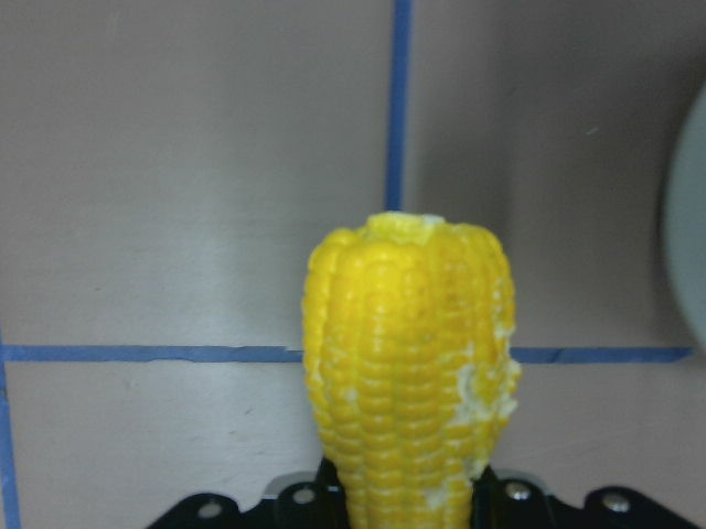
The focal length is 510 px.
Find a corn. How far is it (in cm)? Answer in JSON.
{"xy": [408, 305], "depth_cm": 11.1}
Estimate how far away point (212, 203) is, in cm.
29.3
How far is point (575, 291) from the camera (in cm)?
30.4
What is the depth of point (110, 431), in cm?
31.7
